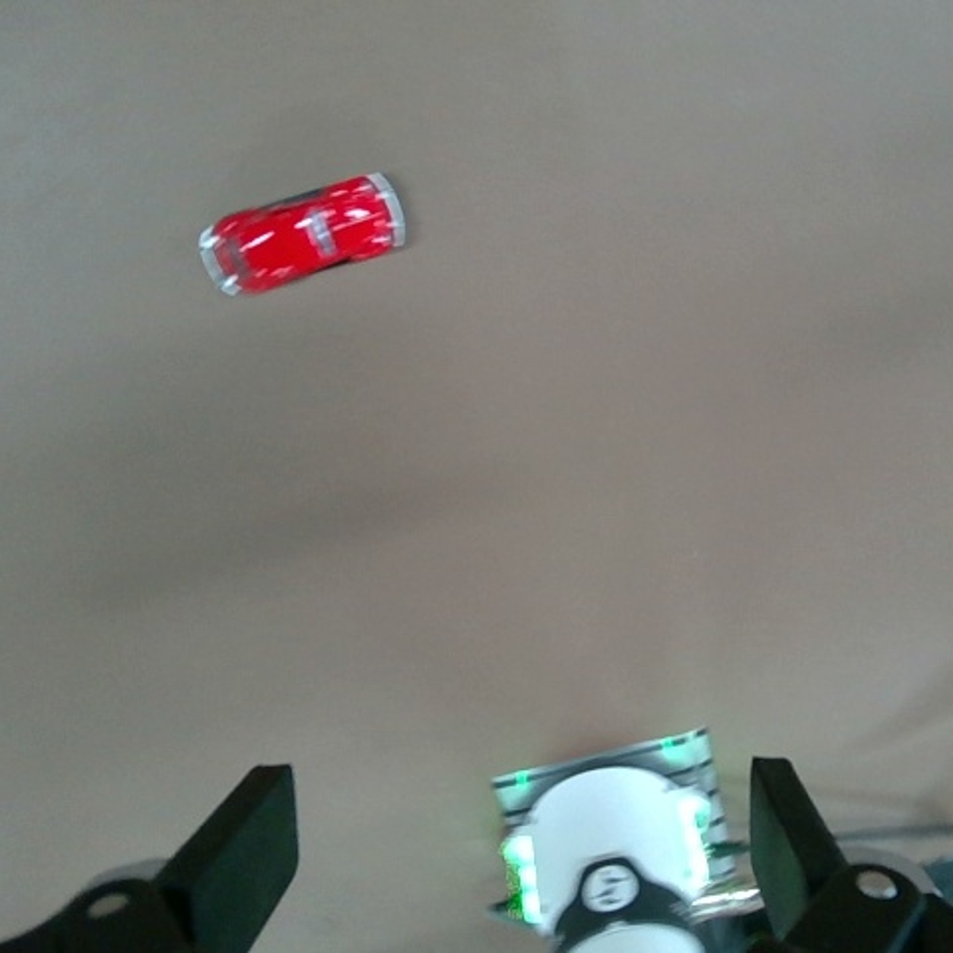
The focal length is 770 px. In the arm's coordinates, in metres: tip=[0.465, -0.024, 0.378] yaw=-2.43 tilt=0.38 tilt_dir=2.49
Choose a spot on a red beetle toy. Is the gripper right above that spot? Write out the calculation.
Red beetle toy: at (259, 249)
Going straight down, the gripper lands at: (508, 322)
Error right in the picture ≈ -0.143 m
Error up in the picture ≈ 0.057 m
Picture right, in the arm's axes = (cos(yaw), sin(yaw)) = (cos(-2.43), sin(-2.43)) = (-0.757, -0.653)
Picture up, in the arm's axes = (-sin(yaw), cos(yaw)) = (0.653, -0.757)
Move = error right · picture right + error up · picture up = -0.143 · (-0.757, -0.653) + 0.057 · (0.653, -0.757) = (0.145, 0.050) m
Target = tip + move = (0.465, -0.024) + (0.145, 0.050) = (0.610, 0.026) m
Length of the move = √(0.145² + 0.050²) = 0.153 m
Lined up (within 0.02 m)? 0.153 ≥ 0.02, so no
